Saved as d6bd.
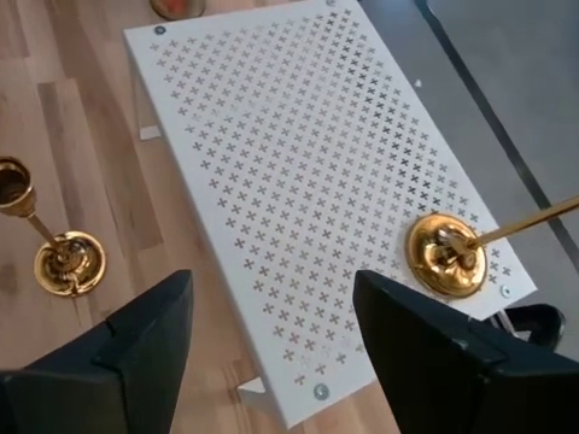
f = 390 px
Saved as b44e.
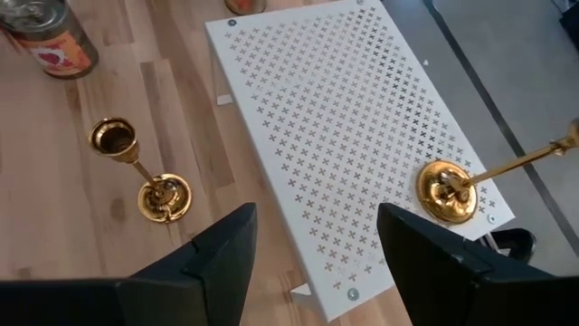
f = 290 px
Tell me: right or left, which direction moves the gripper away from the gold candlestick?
right
